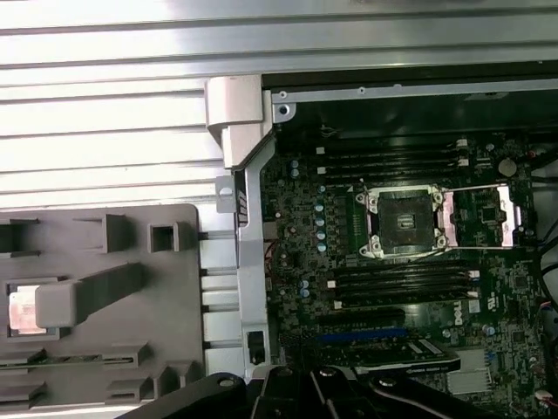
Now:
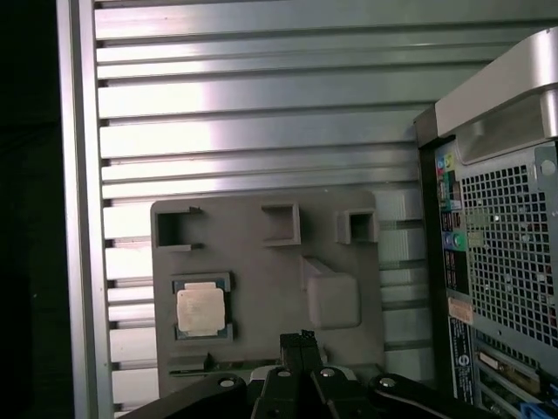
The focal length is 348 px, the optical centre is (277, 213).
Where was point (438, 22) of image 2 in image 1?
[263, 48]
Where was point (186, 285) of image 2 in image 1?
[18, 288]
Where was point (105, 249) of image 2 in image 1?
out of view
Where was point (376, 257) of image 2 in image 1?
[197, 264]
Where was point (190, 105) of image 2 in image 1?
[34, 125]
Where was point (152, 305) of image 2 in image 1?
out of view
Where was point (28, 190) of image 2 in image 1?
out of view
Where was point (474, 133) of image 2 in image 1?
hidden
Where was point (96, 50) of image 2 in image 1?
out of view
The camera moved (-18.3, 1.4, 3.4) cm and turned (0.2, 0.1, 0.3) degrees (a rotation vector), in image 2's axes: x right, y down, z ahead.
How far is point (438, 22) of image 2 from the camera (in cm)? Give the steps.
Match in image 1: (263, 48)
Lens distortion: small
Without the rotation = (263, 48) rotated by (-0.2, -0.1, -0.3) degrees = (262, 50)
Disparity in x = 262 − 438 = -176 px
Pixels from centre = 262 − 277 = -15 px
Depth = (focal length × move right − pixels from centre × move ahead) / disparity = (348 × (-18.3) − (-15) × 3.4) / (-176) = (-6368.4 − (-51)) / (-176) = -6317.4 / (-176) = 35.9 cm
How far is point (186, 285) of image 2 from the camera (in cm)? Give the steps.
Match in image 1: (18, 288)
Lens distortion: small
Without the rotation = (18, 288) rotated by (-0.2, -0.1, -0.3) degrees = (17, 291)
Disparity in x = 17 − 186 = -169 px
Pixels from centre = 17 − 277 = -260 px
Depth = (focal length × move right − pixels from centre × move ahead) / disparity = (348 × (-18.3) − (-260) × 3.4) / (-169) = (-6368.4 − (-884)) / (-169) = -5484.4 / (-169) = 32.5 cm
